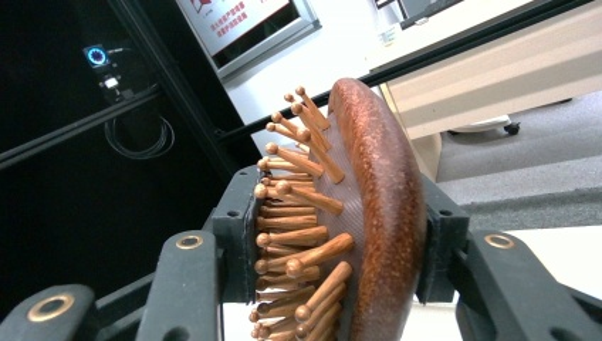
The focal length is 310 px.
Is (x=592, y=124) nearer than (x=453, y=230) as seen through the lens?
No

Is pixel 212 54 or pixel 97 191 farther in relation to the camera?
pixel 212 54

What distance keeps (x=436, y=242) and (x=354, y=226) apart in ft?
0.07

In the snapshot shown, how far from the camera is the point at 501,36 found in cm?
75.6

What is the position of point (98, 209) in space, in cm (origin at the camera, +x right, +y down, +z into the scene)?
(-76.5, 14.9, 116.4)

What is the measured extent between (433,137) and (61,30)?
5.617 ft

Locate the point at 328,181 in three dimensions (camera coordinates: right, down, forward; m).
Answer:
(0.009, 0.003, 0.096)

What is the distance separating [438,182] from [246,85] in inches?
41.59

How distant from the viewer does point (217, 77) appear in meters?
1.30

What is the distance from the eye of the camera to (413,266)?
6.7cm

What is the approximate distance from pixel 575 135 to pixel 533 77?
0.53 meters

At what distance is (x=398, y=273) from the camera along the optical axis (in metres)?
0.07

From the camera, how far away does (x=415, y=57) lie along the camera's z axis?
865 mm

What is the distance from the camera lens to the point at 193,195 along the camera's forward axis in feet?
4.69

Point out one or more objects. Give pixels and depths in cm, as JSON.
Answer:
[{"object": "hairbrush", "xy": [355, 213], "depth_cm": 8.2}]

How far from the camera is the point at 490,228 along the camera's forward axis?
3.748ft

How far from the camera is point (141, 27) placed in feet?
3.99

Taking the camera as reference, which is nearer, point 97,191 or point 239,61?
point 97,191
